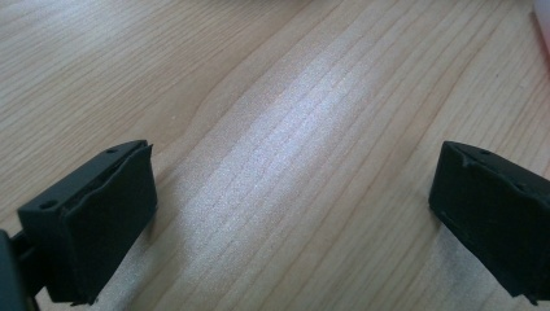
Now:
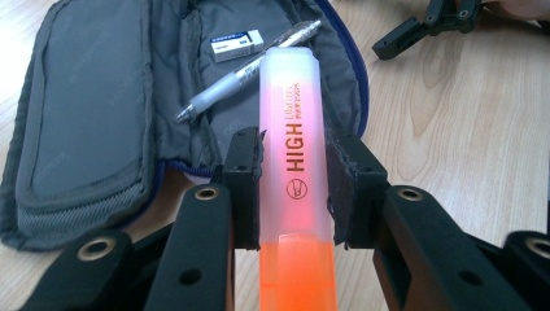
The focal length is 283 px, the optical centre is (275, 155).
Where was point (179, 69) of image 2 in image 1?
out of view
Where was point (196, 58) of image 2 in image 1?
out of view
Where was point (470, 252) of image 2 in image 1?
on the gripper
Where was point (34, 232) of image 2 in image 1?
out of view
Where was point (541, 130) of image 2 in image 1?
out of view
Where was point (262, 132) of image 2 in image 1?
moved
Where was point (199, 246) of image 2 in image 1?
on the gripper
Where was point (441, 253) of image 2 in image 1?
on the gripper
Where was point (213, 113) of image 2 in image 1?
out of view
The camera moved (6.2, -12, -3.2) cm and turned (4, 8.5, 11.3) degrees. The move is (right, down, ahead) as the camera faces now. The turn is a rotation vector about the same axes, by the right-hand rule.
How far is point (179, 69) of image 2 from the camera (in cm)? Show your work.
Match in image 1: out of view, so can't triangulate
Estimated depth: about 22.2 cm
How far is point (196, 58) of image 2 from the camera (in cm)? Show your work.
Match in image 1: out of view, so can't triangulate
Estimated depth: about 23.4 cm
